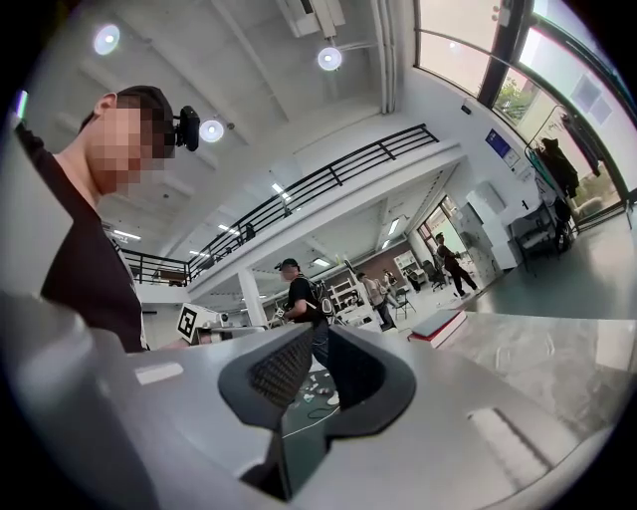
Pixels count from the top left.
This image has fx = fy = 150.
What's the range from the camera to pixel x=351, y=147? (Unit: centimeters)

319.5cm.

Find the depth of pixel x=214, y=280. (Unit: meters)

3.237m.

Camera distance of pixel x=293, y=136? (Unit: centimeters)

364.7cm.

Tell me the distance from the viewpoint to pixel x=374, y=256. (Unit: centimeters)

540.6cm.

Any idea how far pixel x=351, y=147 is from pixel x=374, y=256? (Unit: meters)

3.742m.

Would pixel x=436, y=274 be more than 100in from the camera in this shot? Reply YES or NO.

YES.

